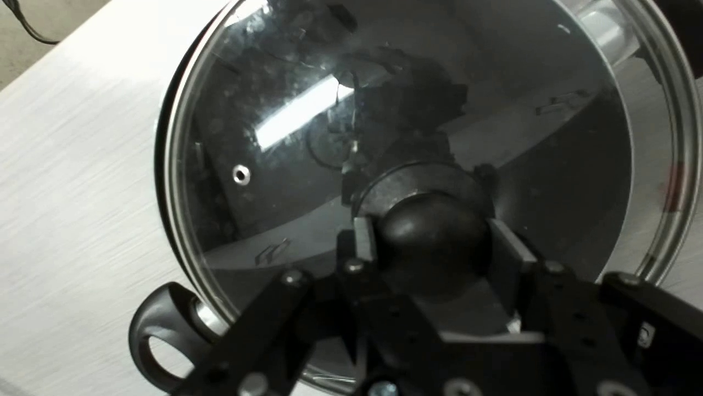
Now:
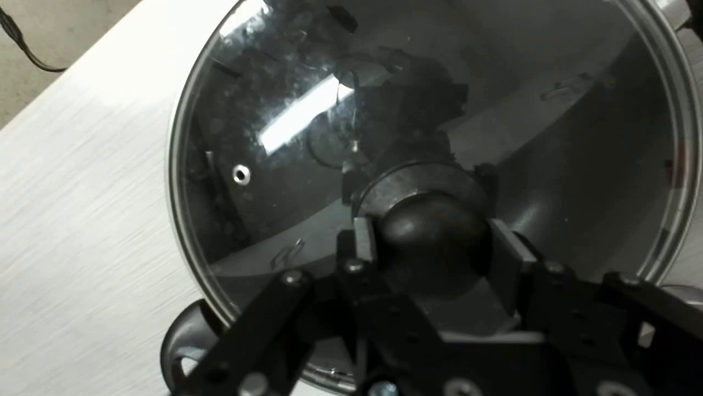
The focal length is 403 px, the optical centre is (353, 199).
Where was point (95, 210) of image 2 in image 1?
[74, 189]
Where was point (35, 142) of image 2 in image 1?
[18, 118]
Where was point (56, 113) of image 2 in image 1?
[39, 91]
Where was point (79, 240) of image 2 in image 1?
[57, 216]
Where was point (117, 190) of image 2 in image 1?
[96, 170]
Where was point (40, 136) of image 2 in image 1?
[23, 112]
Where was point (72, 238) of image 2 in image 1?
[50, 214]
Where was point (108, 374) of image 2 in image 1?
[80, 348]
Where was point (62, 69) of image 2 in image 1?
[56, 42]
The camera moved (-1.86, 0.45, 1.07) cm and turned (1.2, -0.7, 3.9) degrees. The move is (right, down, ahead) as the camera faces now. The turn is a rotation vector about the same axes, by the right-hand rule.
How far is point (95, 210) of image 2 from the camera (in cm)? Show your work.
In image 1: (74, 189)
Lens distortion: small
Without the rotation = (74, 189) rotated by (-1.2, 0.7, -3.9) degrees = (81, 216)
Parallax in x = 81 − 95 = -14 px
Pixels from centre = 81 − 353 = -272 px
Depth = (focal length × move right − pixels from centre × move ahead) / parallax = (403 × (-1.86) − (-272) × 1.07) / (-14) = (-749.58 − (-291.04)) / (-14) = -458.54 / (-14) = 32.8 cm
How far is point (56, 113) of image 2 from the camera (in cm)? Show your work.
In image 1: (39, 91)
Lens distortion: small
Without the rotation = (39, 91) rotated by (-1.2, 0.7, -3.9) degrees = (42, 122)
Parallax in x = 42 − 56 = -14 px
Pixels from centre = 42 − 353 = -311 px
Depth = (focal length × move right − pixels from centre × move ahead) / parallax = (403 × (-1.86) − (-311) × 1.07) / (-14) = (-749.58 − (-332.77)) / (-14) = -416.81 / (-14) = 29.8 cm
